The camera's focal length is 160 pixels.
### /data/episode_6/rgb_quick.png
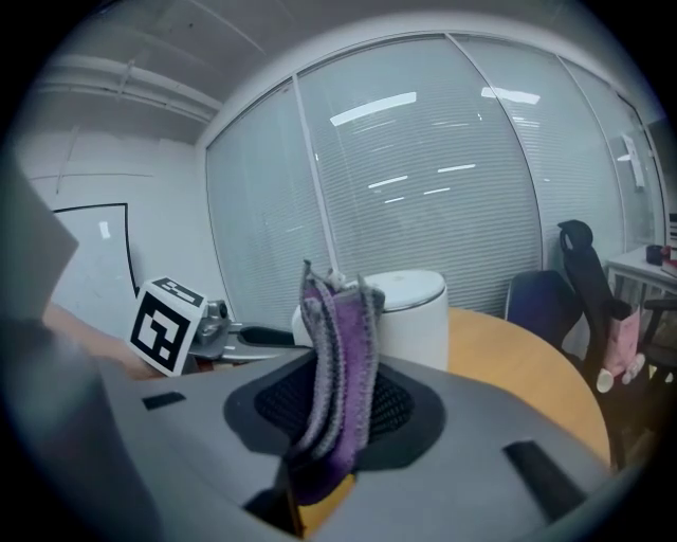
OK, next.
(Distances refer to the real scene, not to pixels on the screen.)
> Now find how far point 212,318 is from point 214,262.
1401 mm
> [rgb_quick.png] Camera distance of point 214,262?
1171 mm
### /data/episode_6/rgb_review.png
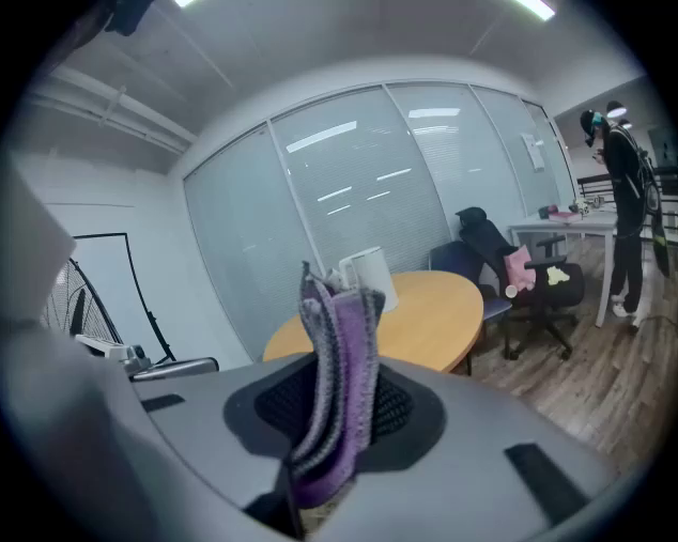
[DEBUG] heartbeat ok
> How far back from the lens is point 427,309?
539 mm
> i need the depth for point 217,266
1296 mm
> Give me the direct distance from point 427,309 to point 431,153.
1314 mm
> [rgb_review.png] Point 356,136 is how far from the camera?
1076 mm
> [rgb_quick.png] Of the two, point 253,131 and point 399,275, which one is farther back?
point 253,131
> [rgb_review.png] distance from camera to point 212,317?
1243 mm
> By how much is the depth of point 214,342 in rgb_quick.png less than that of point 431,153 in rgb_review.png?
935 mm
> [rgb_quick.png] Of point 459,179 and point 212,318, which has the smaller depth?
point 212,318
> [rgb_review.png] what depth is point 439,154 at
1051 mm
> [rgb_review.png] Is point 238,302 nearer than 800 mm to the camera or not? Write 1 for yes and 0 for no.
0
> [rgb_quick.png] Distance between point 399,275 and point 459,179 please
693 mm
